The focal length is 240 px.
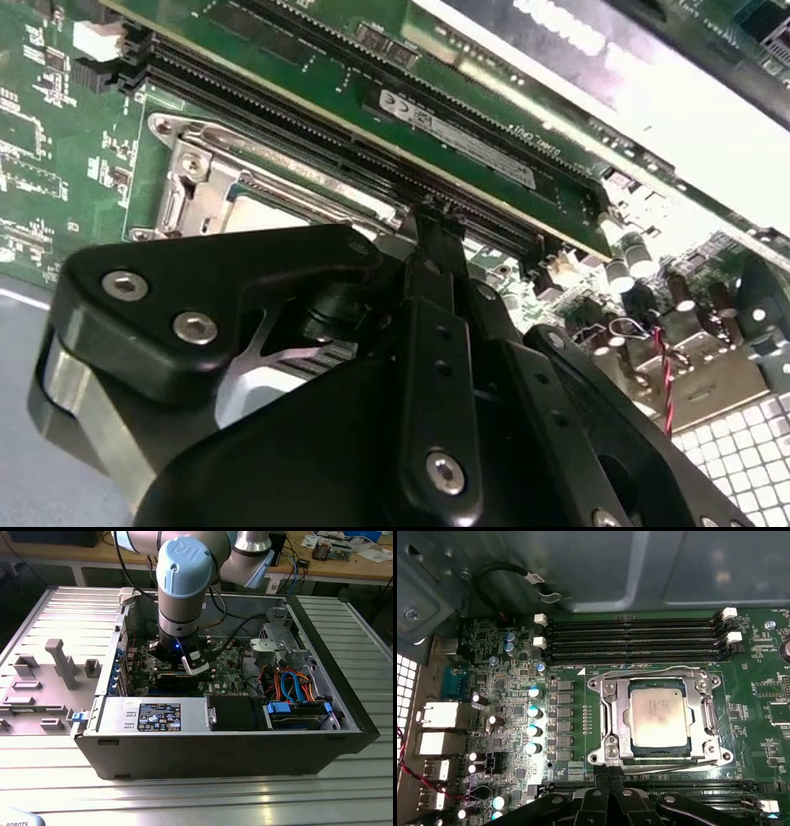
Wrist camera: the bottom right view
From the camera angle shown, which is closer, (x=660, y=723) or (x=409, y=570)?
(x=409, y=570)

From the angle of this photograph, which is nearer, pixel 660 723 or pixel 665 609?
pixel 660 723

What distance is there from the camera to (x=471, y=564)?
6.02 inches

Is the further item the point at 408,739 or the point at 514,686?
the point at 514,686

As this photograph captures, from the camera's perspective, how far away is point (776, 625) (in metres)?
0.20

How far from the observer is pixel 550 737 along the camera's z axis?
18.0 cm

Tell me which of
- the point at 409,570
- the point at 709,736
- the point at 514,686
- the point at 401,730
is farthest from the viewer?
the point at 514,686

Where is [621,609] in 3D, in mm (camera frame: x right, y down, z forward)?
(23, -61, 207)

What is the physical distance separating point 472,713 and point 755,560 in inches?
8.76

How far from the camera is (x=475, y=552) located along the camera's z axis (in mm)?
145

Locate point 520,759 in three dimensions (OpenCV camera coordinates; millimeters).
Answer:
(-54, 57, 178)

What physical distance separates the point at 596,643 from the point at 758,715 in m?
0.14

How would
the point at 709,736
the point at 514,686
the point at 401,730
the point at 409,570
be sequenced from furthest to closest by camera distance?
the point at 514,686, the point at 709,736, the point at 401,730, the point at 409,570

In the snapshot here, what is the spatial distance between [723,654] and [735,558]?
2.58 inches

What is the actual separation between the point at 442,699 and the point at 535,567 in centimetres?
11.8

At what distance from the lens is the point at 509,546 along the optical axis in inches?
5.71

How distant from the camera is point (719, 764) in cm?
17.0

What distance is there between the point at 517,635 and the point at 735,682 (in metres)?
0.18

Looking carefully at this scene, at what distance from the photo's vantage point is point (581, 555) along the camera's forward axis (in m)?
0.15

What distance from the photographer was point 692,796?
0.16m

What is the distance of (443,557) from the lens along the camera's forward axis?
14.2 cm

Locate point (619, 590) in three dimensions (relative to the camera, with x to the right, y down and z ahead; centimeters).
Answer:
(2.0, -7.1, 18.9)

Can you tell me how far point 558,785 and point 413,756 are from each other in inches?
3.75
